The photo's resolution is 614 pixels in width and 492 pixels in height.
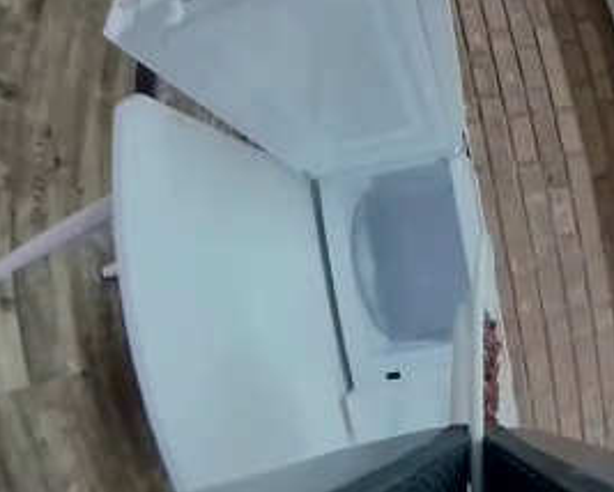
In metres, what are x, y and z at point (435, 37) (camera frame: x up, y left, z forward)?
(0.175, -0.091, 0.251)

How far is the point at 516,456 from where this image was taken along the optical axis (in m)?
0.068

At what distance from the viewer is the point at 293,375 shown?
417mm

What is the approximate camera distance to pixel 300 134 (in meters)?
0.425

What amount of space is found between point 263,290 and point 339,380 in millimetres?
198

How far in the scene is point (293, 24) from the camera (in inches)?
9.87

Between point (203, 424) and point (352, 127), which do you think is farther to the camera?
point (352, 127)

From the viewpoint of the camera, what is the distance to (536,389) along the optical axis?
0.621m

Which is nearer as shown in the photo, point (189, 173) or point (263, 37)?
point (263, 37)

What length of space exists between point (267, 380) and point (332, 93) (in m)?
0.299

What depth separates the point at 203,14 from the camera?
0.241m

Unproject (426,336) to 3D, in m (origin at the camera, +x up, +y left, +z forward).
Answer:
(-0.142, -0.175, 0.503)

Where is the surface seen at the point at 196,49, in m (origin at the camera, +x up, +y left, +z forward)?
(0.150, 0.096, 0.275)

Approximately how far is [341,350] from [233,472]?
0.280 metres

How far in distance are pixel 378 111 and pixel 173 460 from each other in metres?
0.374

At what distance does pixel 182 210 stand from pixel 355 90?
19.4 centimetres

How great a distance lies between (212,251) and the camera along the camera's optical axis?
0.356 metres

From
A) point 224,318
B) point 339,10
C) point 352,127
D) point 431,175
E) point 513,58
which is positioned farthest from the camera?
point 513,58

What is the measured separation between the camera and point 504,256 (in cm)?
66.8

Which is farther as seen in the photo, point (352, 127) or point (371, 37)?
point (352, 127)

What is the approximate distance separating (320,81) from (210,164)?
13.7cm

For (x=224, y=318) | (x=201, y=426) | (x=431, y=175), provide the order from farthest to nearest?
(x=431, y=175) → (x=224, y=318) → (x=201, y=426)

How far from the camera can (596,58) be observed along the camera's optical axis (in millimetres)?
568
